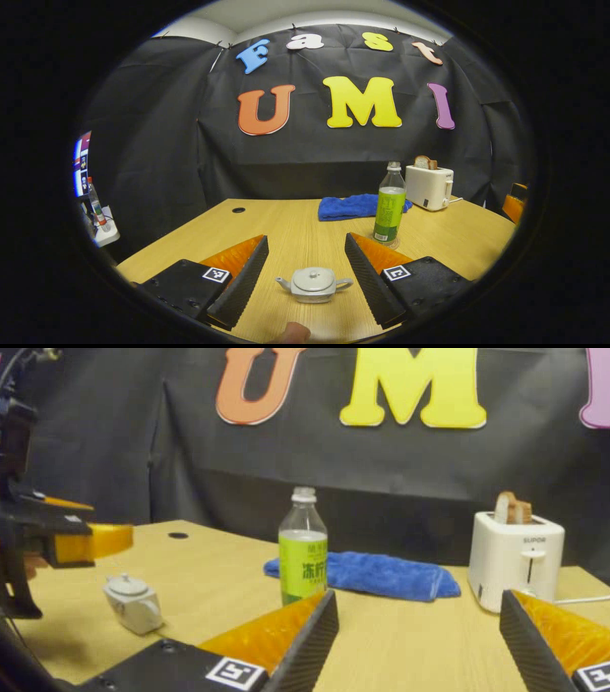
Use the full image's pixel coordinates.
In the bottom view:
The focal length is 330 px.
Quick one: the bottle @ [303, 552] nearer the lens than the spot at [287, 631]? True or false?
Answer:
false
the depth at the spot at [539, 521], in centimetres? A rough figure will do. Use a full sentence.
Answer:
The spot at [539, 521] sits 44 centimetres from the camera.
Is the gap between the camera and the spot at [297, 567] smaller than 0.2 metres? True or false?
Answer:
false
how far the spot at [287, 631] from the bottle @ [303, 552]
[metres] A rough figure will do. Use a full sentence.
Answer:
The distance separating the spot at [287, 631] and the bottle @ [303, 552] is roughly 0.28 metres.
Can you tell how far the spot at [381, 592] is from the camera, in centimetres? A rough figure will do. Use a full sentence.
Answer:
Relative to the camera, the spot at [381, 592] sits at a depth of 56 centimetres.
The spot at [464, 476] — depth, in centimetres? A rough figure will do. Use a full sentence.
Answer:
The camera is separated from the spot at [464, 476] by 64 centimetres.
